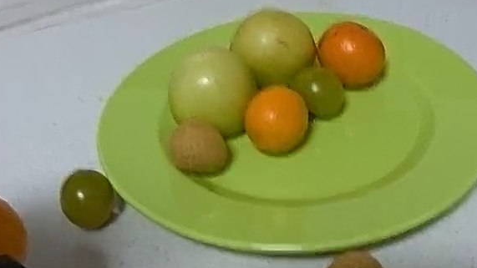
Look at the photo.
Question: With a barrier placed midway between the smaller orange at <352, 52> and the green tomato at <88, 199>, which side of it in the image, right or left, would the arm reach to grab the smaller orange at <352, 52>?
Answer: Right.

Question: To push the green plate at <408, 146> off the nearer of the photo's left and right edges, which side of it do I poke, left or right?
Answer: Left.

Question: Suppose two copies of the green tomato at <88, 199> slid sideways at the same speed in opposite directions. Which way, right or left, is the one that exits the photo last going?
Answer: Right.

